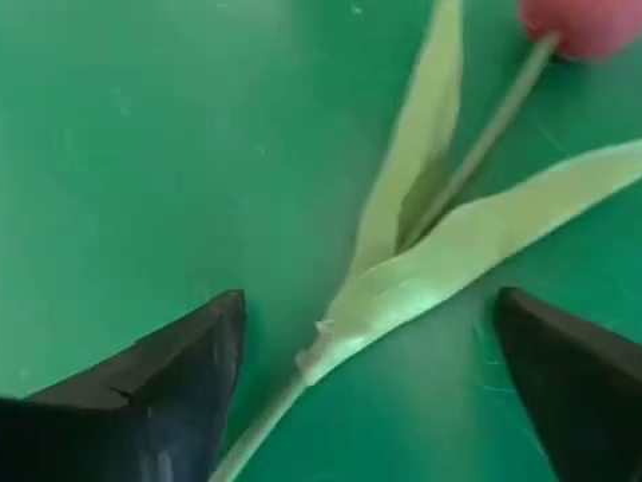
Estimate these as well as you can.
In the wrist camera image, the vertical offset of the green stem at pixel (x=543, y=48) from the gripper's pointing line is six centimetres up.
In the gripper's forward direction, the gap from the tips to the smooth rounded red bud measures three centimetres.
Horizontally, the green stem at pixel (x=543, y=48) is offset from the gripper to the right.
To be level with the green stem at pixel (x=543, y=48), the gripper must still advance four centimetres.
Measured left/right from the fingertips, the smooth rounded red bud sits six centimetres to the right.
